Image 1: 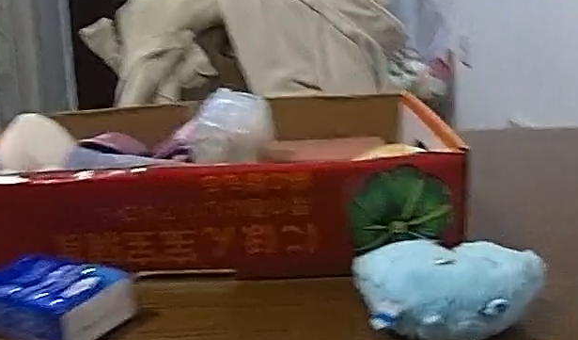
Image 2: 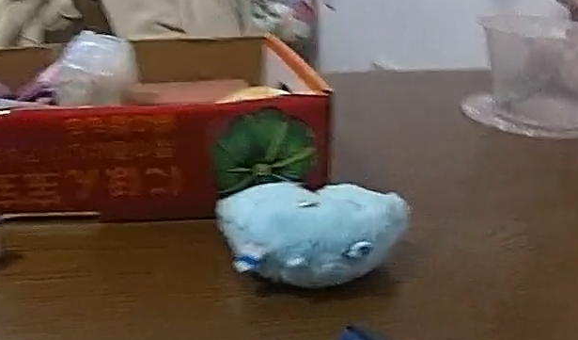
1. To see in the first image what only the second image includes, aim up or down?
down
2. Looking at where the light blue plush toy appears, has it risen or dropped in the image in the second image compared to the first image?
risen
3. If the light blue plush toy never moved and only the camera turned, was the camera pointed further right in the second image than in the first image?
yes
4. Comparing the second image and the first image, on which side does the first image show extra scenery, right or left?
left
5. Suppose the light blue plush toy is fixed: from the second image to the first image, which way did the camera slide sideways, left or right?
left
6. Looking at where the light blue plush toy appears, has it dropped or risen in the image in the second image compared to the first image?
risen
